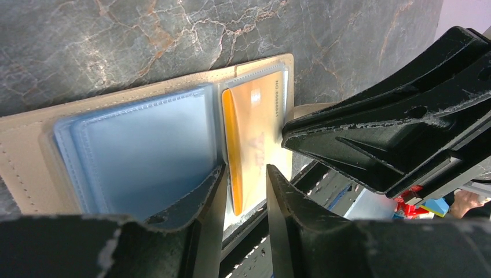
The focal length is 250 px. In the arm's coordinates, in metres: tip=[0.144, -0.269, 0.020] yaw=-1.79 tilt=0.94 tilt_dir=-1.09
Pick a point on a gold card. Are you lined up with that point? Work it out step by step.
Gold card: at (253, 99)
Spot straight below the gripper: (238, 167)
Gap right in the image ≈ 0.012 m
Gap up in the image ≈ 0.039 m
Image right, in the arm's axes = (cos(yaw), sin(yaw)) = (cos(-1.79), sin(-1.79)) = (-0.217, -0.976)
Image up, in the arm's axes = (-sin(yaw), cos(yaw)) = (0.976, -0.217)
Move = gap right · image right + gap up · image up = 0.012 · (-0.217, -0.976) + 0.039 · (0.976, -0.217) = (0.035, -0.020) m
Target = tip + move = (0.144, -0.269) + (0.035, -0.020) = (0.179, -0.289) m
Distance to move = √(0.035² + (-0.020)²) = 0.040 m
Lined up (within 0.02 m)? 0.040 ≥ 0.02, so no
